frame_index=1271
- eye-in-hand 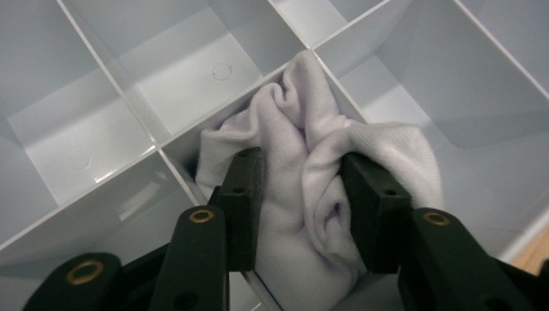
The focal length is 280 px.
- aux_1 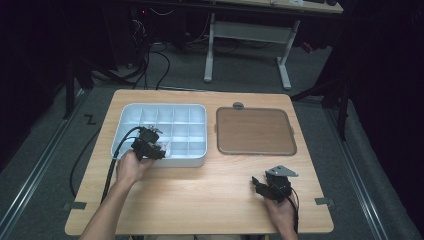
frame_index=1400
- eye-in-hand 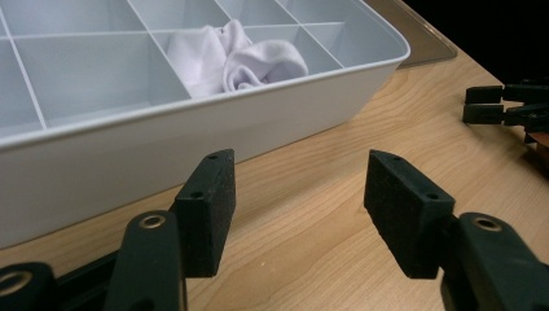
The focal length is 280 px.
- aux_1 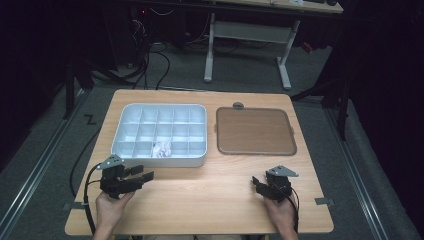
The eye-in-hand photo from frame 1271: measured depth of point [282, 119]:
13cm
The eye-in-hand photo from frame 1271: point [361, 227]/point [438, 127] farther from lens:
Point [438, 127]
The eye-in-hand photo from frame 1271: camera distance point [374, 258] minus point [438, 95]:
-14cm
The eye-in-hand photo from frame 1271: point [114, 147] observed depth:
20cm
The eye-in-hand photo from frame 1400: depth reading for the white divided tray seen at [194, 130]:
16cm
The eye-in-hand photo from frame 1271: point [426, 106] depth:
23cm
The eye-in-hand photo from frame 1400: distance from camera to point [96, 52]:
19cm
